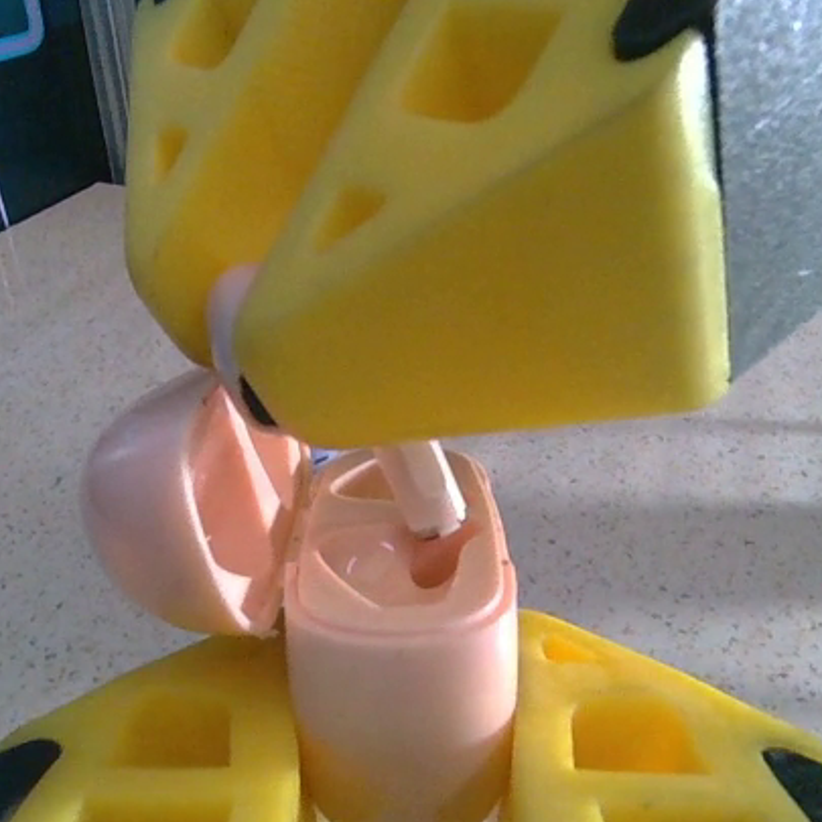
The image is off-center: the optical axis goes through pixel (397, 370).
1. What is the position of the lid expressed in the camera frame? Axes: x right, y down, z forward. Answer in mm.
(-16, 9, 60)
